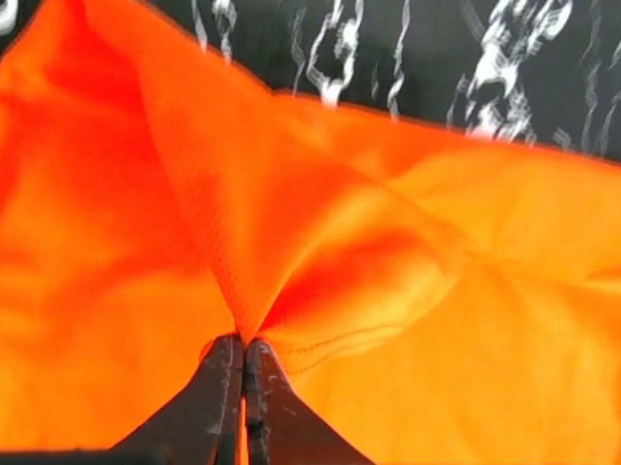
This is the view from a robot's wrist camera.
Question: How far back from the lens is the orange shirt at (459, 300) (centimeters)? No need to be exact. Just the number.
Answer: 35

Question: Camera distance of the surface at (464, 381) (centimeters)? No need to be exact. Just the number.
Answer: 37

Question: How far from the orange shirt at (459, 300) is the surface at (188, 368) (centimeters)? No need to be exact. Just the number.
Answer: 16

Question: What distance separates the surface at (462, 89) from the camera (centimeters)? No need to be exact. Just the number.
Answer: 34

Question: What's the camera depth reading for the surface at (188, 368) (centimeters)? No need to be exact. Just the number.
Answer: 28

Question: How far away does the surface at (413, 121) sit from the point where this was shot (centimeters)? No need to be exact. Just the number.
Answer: 33

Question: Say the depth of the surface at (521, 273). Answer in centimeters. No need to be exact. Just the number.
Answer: 38

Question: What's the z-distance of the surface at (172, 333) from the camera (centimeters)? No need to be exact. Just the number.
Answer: 27

